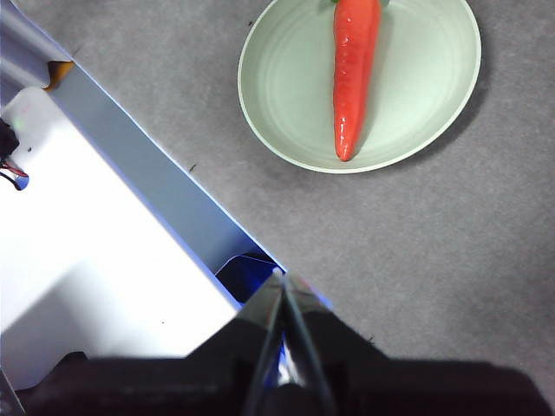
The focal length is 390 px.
Estimate the true distance between the spot at pixel x=38, y=15 and the spot at pixel x=230, y=356. I need it in millimetres.
559
Now find how far the spot at pixel x=137, y=115 is from the spot at pixel x=284, y=341. I need it in millimetres.
345
If you measured straight from the spot at pixel x=393, y=233 to the spot at pixel x=512, y=15 with a ruler, what would you get in millimetres?
206
How far away does the spot at pixel x=284, y=341 sit from the point where this was shot in millimetres?
118
How far from the camera would you say the spot at pixel x=393, y=233 is in millimetres?
305
The spot at pixel x=230, y=356 vs the spot at pixel x=38, y=15, which is nearer the lens?
spot at pixel x=230, y=356
